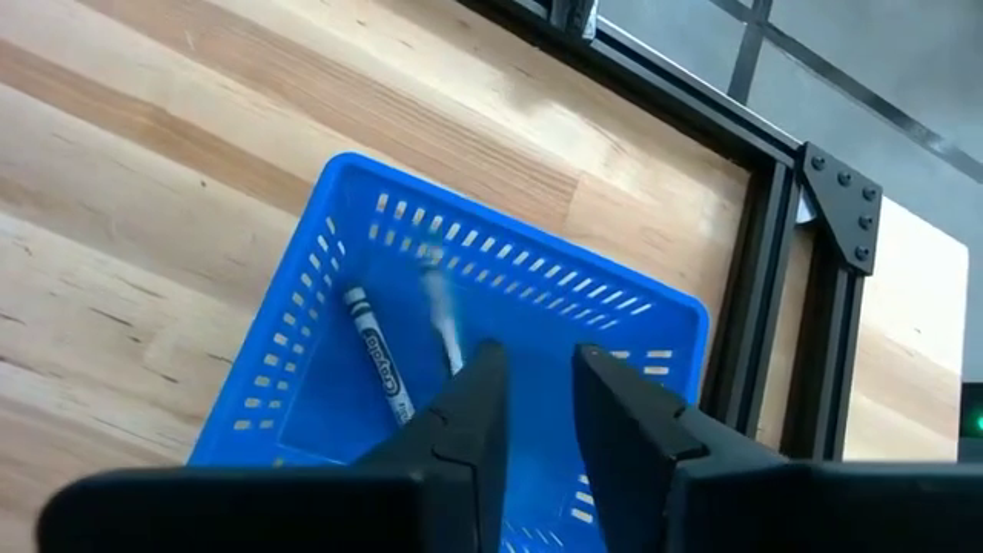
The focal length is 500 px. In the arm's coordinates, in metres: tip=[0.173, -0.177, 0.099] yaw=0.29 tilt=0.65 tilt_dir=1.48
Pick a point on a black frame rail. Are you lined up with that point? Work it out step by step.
Black frame rail: pixel (796, 171)
Going straight down, the gripper lands at: (454, 379)
Offset right in the image ≈ 0.188 m
Offset up in the image ≈ 0.117 m
Image right, in the arm's axes = (cos(yaw), sin(yaw)) = (cos(0.29), sin(0.29)) = (0.958, 0.286)
Image up, in the arm's axes = (-sin(yaw), cos(yaw)) = (-0.286, 0.958)
Move = offset right · image right + offset up · image up = 0.188 · (0.958, 0.286) + 0.117 · (-0.286, 0.958) = (0.147, 0.166) m
New position = tip + move = (0.173, -0.177) + (0.147, 0.166) = (0.320, -0.011) m
Length of the move = √(0.147² + 0.166²) = 0.222 m
Lined up (within 0.02 m)? 0.222 ≥ 0.02, so no
